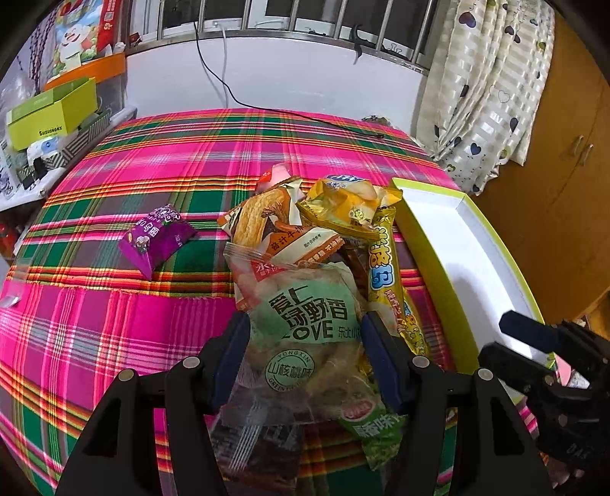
The distance from the camera to the spot at x=408, y=181 comes out to 268 millimeters.
The distance separating the spot at x=185, y=115 and the spot at x=408, y=181 is roughly 488 millimeters.
Measured from the camera, the spot at x=185, y=115 is 417 millimeters away.
In this photo, of the spot at x=454, y=113 and the spot at x=110, y=344, the one closer to the camera is the spot at x=110, y=344.
Seen from the camera, the spot at x=242, y=100 lies at a depth of 612 millimeters.
The photo places the spot at x=352, y=317 at a depth of 109 millimeters.
The direct distance between the spot at x=283, y=382 and the spot at x=242, y=100 works out to 780 millimeters.
